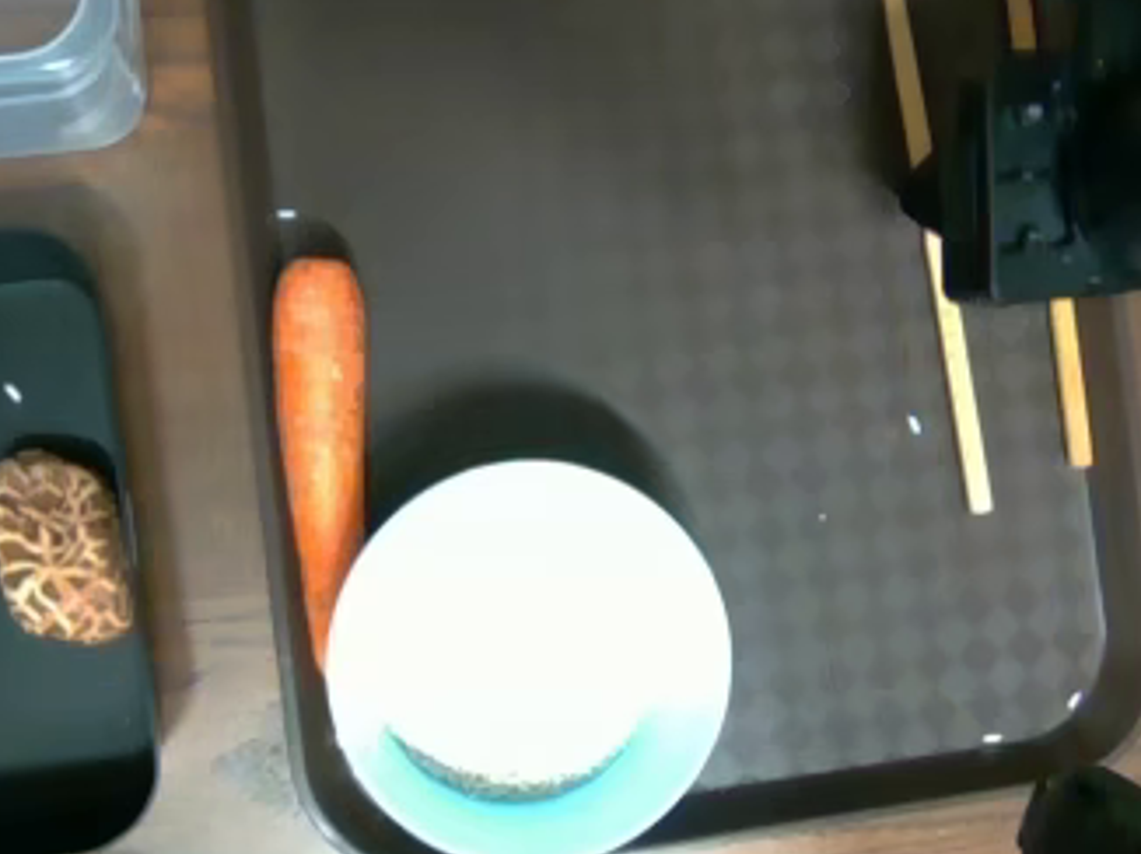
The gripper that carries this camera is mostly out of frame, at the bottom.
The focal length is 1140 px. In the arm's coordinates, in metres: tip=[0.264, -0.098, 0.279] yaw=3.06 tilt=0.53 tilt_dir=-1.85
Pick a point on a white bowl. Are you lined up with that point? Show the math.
White bowl: pixel (533, 600)
Where the gripper would land: (397, 584)
Gap right in the image ≈ 0.044 m
Gap up in the image ≈ -0.005 m
Image right, in the arm's axes = (cos(yaw), sin(yaw)) = (cos(3.06), sin(3.06)) = (-0.997, 0.082)
Image up, in the arm's axes = (-sin(yaw), cos(yaw)) = (-0.082, -0.997)
Move = gap right × image right + gap up × image up = 0.044 × (-0.997, 0.082) + (-0.005) × (-0.082, -0.997) = (-0.043, 0.009) m
Goal = tip + move = (0.264, -0.098) + (-0.043, 0.009) = (0.221, -0.089) m
Length of the move = √((-0.043)² + 0.009²) = 0.044 m
Lined up (within 0.02 m)? 0.044 ≥ 0.02, so no
